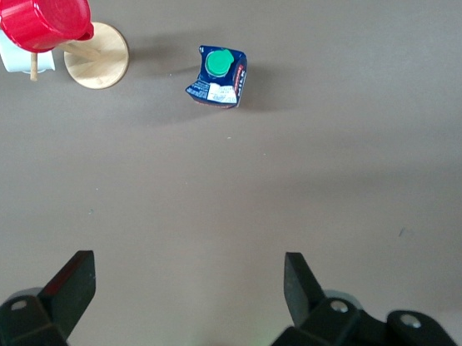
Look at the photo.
**Suppose the picture is mirrored top-to-bottom. Is the cup then to the left or right of the round green cap seen at (219, 61)?**
Left

**Stitching this image onto the left end of a panorama, would the cup sit nearer the stitch line than the far edge?**
No

**If the length of the round green cap seen at (219, 61) is found by multiplying the length of the cup by some factor, would a factor smaller than 1 be wrong?**
No

**Would the cup overhang the gripper less than the round green cap seen at (219, 61) does?**
No

